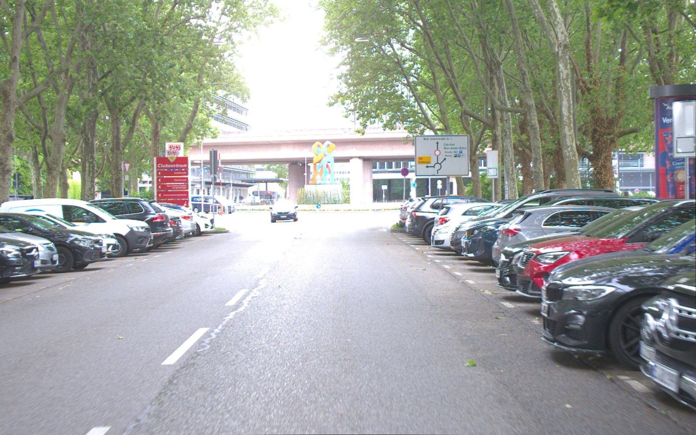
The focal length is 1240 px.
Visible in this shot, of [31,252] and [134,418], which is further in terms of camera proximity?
[31,252]

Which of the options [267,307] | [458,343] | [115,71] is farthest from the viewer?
[115,71]

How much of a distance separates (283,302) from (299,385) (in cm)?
800

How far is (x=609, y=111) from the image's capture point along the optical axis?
221 feet

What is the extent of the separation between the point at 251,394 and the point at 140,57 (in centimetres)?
4008

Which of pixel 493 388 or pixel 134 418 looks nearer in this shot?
pixel 134 418

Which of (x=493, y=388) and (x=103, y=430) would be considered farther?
(x=493, y=388)

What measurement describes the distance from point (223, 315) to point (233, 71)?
2320 inches

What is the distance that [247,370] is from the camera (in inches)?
432

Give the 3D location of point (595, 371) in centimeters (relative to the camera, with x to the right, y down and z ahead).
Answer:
(221, 139, 1100)

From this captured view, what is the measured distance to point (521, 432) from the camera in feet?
26.6

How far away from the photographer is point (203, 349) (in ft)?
40.5

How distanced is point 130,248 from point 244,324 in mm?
21275

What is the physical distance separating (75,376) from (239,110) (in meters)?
64.3

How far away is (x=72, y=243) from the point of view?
28.2 m

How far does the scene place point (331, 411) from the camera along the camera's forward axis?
8.84 m

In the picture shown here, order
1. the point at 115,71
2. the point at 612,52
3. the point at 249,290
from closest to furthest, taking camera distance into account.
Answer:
the point at 249,290, the point at 115,71, the point at 612,52

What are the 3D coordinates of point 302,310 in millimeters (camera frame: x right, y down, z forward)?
(-585, 1296, 16658)

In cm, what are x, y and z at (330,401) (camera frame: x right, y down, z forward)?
(-12, 141, 932)

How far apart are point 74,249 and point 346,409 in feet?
65.7

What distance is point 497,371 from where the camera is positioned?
1099 cm

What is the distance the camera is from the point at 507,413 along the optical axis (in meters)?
8.84

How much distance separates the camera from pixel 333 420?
8459mm
